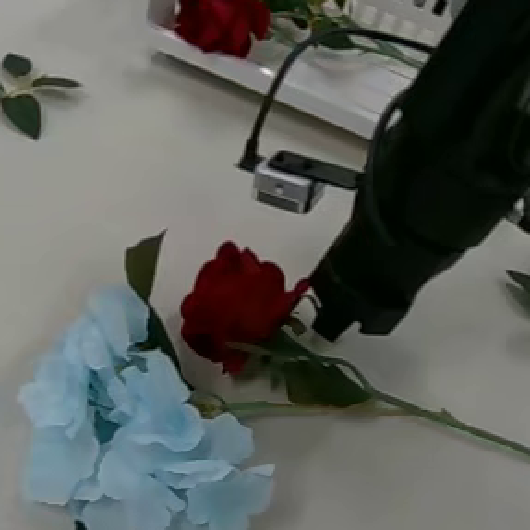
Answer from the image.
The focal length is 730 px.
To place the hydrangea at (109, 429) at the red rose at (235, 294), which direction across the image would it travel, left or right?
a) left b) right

b

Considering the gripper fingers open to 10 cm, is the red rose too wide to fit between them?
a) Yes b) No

b

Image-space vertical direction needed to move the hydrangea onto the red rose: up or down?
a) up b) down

a

